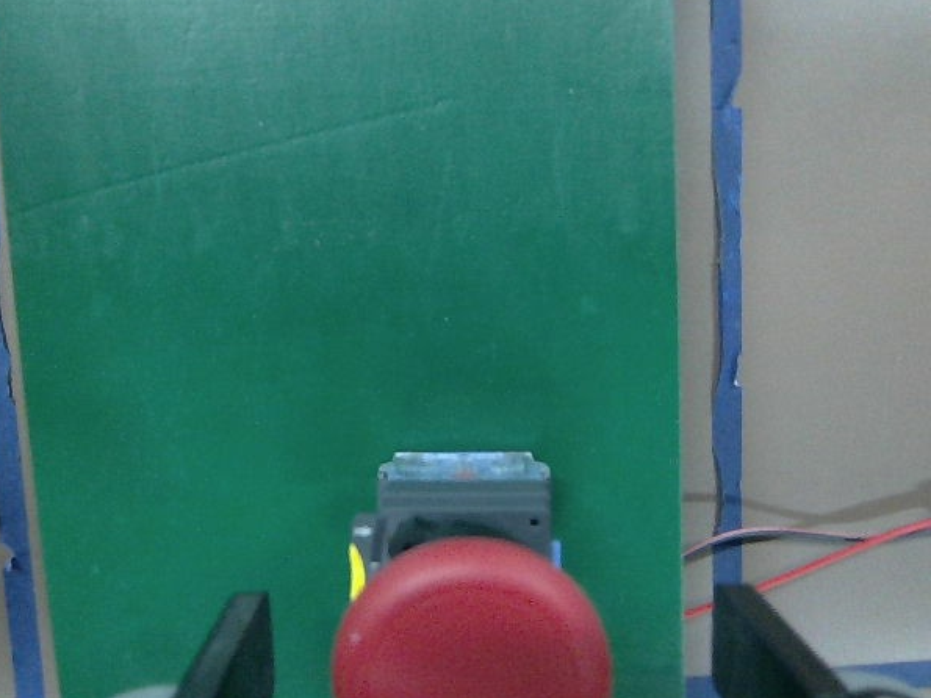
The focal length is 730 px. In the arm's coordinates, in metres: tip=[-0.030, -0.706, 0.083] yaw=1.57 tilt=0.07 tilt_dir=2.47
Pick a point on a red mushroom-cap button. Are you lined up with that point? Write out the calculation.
Red mushroom-cap button: pixel (470, 633)
Going straight down, the gripper lands at: (487, 606)
Offset right in the picture ~ -0.006 m
Offset up in the picture ~ 0.007 m (as if seen from straight overhead; perspective puts the point's pixel below the landing spot)
Picture right, in the arm's axes = (cos(yaw), sin(yaw)) = (cos(1.57), sin(1.57)) = (0.001, 1.000)
Picture up, in the arm's axes = (-sin(yaw), cos(yaw)) = (-1.000, 0.001)
Move = offset right * picture right + offset up * picture up = -0.006 * (0.001, 1.000) + 0.007 * (-1.000, 0.001) = (-0.007, -0.006) m
Goal = tip + move = (-0.030, -0.706) + (-0.007, -0.006) = (-0.037, -0.712) m
Distance to move = sqrt((-0.007)**2 + (-0.006)**2) = 0.009 m
Lined up (within 0.02 m)? 0.009 < 0.02, so yes
